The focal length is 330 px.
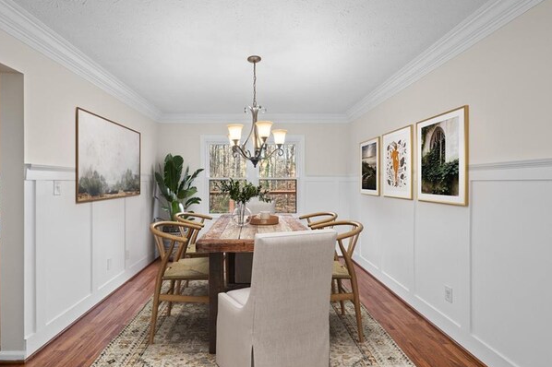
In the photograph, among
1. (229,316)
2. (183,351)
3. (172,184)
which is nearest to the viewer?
(229,316)

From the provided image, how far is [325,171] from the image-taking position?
571 centimetres

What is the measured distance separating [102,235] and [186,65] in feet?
6.53

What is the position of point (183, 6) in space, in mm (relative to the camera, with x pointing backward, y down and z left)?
(-2148, -1145, 601)

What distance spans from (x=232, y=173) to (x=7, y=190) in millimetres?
3595

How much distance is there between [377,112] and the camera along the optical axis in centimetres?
433

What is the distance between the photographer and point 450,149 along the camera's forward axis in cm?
266

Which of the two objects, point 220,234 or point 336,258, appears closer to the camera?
point 220,234

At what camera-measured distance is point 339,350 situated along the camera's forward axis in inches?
97.9

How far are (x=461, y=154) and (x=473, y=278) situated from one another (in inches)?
36.1

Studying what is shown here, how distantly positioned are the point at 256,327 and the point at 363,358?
979 millimetres

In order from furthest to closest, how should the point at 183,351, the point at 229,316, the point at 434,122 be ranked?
the point at 434,122 → the point at 183,351 → the point at 229,316

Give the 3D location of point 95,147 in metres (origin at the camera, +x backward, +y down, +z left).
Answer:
(-3.39, -0.37, 1.85)

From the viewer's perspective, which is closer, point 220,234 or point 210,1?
point 210,1

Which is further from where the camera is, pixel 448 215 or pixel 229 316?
pixel 448 215

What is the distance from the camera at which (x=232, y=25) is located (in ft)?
7.88

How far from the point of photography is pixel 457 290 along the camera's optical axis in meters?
2.60

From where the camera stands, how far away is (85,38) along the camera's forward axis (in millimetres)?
2646

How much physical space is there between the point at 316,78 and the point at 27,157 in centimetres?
276

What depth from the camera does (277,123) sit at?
5.61 meters

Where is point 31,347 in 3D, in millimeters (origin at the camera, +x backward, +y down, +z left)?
(-2402, 1189, 1771)

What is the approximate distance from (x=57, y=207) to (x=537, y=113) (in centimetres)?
343

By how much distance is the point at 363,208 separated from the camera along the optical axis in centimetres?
486
